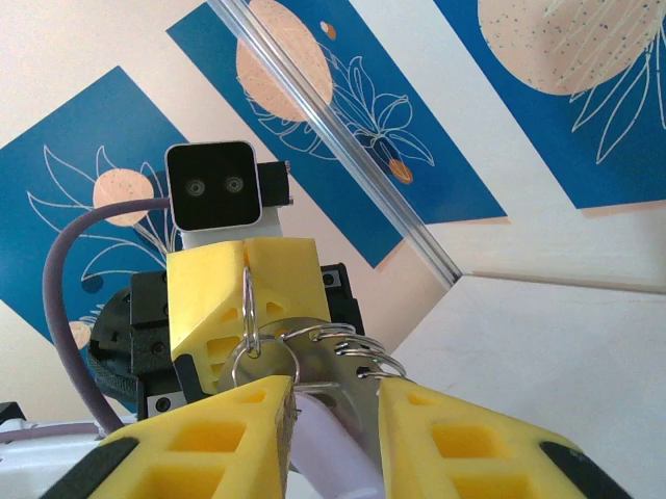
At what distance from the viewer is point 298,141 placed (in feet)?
2.73

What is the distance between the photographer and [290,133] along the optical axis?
0.83 metres

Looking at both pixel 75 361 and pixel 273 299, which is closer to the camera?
pixel 273 299

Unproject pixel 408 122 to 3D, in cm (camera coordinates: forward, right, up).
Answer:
(66.0, 12.5, 20.6)

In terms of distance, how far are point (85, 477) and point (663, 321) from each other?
0.58 meters

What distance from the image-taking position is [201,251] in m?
0.12

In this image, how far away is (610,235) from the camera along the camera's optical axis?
1.677 ft

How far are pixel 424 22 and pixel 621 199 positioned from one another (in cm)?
31.0

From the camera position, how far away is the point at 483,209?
67.7 centimetres

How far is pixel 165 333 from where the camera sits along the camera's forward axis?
174 mm

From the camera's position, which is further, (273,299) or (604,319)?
(604,319)

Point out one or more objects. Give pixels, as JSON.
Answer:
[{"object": "keyring", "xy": [349, 348]}]

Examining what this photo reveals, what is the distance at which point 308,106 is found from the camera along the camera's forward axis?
0.82 metres

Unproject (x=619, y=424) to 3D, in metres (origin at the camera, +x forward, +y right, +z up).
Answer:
(0.408, 0.291, -0.177)

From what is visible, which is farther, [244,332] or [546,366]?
[546,366]

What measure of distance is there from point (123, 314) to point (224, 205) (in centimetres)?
10.7

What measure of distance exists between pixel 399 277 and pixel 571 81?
551 mm

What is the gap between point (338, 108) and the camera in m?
0.79
